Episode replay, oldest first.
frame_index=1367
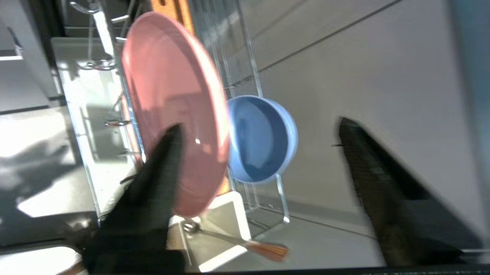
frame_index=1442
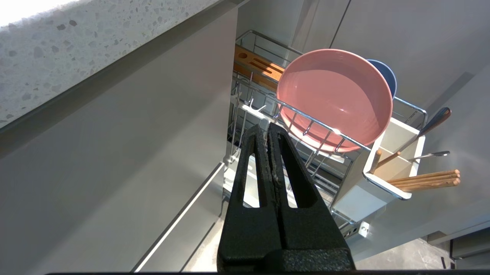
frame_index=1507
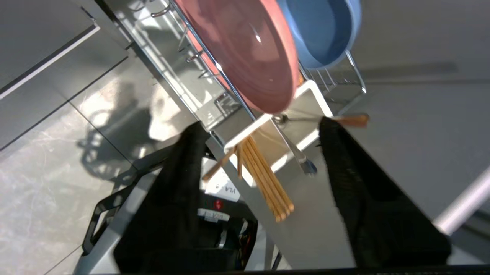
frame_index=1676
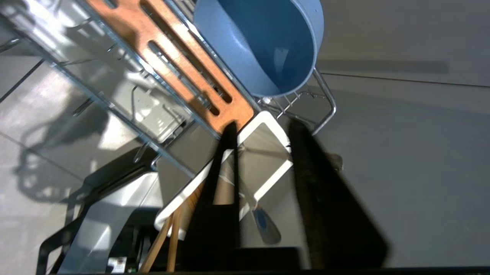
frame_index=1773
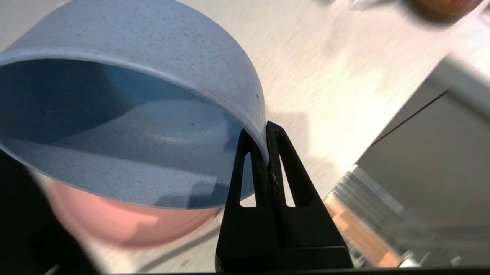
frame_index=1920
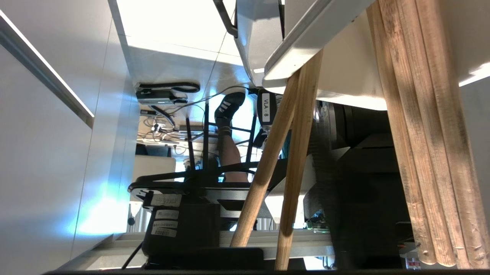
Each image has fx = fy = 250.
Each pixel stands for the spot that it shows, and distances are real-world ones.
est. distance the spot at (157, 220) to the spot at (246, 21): 43.5 cm
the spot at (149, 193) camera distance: 40.2 cm
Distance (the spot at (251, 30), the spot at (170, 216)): 42.9 cm
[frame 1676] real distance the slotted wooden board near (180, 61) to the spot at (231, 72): 4.5 cm
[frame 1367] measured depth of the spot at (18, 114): 64.4 cm
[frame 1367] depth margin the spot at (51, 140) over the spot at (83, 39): 9.6 cm
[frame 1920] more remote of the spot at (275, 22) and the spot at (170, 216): the spot at (275, 22)
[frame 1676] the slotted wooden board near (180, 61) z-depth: 20.6 cm
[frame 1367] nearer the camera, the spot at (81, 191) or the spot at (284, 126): the spot at (284, 126)
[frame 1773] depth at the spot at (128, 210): 26.8 cm
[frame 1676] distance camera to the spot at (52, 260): 56.6 cm
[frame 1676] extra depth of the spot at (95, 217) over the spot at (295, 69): 33.5 cm
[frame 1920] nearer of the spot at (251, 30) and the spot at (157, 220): the spot at (157, 220)
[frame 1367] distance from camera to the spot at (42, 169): 66.7 cm
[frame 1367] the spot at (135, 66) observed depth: 30.0 cm
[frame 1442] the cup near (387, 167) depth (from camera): 43.6 cm
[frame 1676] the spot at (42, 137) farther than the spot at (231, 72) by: 44.9 cm
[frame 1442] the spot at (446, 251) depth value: 94.0 cm
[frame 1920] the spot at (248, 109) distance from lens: 149.3 cm
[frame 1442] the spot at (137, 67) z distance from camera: 20.0 cm
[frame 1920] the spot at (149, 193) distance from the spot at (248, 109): 113.7 cm
